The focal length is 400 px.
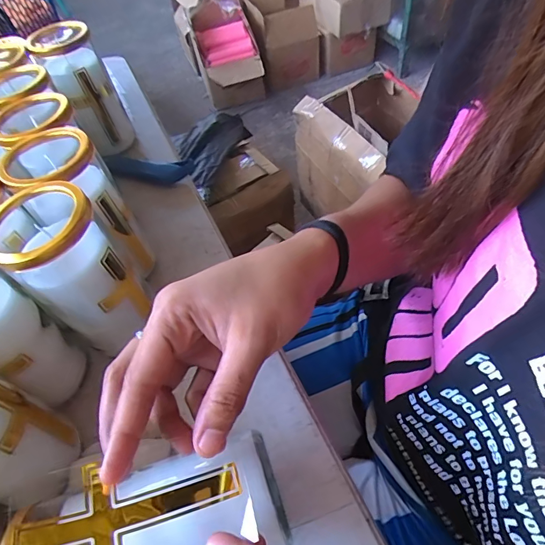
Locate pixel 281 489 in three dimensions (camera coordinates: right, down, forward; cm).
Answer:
(0.6, 14.6, 27.1)

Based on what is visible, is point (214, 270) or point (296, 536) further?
point (296, 536)

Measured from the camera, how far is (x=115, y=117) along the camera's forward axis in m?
0.497

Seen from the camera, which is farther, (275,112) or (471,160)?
(275,112)

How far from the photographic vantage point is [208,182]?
104.3 cm

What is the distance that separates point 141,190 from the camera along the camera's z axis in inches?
18.81

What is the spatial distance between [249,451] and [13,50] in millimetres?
449

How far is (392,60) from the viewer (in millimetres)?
1986

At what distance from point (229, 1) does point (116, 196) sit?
206.3 cm

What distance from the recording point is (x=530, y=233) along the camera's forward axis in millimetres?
181

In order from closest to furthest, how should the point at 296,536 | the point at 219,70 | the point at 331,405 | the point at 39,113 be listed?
the point at 296,536 < the point at 39,113 < the point at 331,405 < the point at 219,70

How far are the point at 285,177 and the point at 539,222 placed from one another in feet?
3.228

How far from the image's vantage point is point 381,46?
201.5cm

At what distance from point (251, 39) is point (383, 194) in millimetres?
1901

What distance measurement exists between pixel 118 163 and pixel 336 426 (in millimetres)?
412

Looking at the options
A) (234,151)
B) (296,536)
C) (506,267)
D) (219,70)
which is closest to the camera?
(506,267)

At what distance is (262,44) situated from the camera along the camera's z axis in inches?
73.99

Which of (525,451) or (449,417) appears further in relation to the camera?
(449,417)

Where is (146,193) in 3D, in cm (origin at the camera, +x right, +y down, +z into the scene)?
(-14.9, -9.3, 47.3)

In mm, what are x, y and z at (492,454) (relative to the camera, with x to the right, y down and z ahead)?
(127, 105, 232)

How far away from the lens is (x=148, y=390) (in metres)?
0.195

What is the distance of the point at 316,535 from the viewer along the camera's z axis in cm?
25.2

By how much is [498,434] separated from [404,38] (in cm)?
215.9
